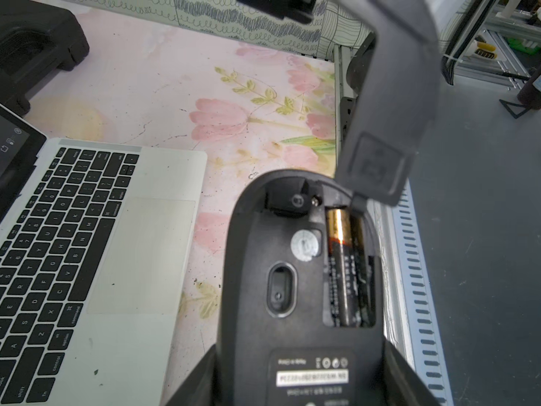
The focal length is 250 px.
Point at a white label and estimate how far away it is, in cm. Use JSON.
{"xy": [311, 377], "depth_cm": 7.4}
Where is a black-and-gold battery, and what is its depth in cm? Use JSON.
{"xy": [345, 268], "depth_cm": 8.9}
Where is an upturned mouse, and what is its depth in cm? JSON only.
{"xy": [257, 245], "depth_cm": 8.1}
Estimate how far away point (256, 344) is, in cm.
7.2
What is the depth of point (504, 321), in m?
0.333
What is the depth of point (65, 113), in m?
0.384
